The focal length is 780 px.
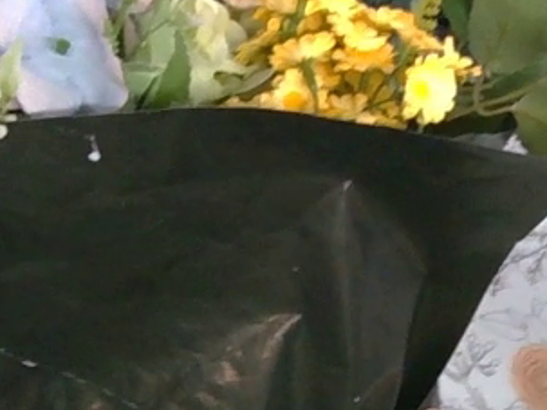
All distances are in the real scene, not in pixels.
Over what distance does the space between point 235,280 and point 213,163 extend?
0.135 ft

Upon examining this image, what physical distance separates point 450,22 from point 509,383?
0.571 ft

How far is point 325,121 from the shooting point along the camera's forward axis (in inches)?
7.91

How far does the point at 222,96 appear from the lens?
0.902 ft

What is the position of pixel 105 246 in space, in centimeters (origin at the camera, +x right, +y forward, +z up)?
(-4.6, 21.8, -1.1)

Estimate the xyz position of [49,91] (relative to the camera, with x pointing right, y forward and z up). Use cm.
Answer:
(-5.6, 19.6, 2.8)

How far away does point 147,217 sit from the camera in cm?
21.6

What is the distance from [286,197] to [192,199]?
2.7 cm

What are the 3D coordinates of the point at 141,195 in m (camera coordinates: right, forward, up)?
(-0.035, 0.211, 0.003)

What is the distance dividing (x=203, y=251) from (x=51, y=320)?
0.047 m

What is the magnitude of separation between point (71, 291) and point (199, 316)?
38 mm

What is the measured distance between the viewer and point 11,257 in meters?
0.214

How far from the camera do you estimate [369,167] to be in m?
0.218

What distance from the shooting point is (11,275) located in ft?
0.715

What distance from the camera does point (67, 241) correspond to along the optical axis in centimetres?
21.4

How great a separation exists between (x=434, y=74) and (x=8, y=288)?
0.145 metres

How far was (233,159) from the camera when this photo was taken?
210mm

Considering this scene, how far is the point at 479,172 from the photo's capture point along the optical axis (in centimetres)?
21.6
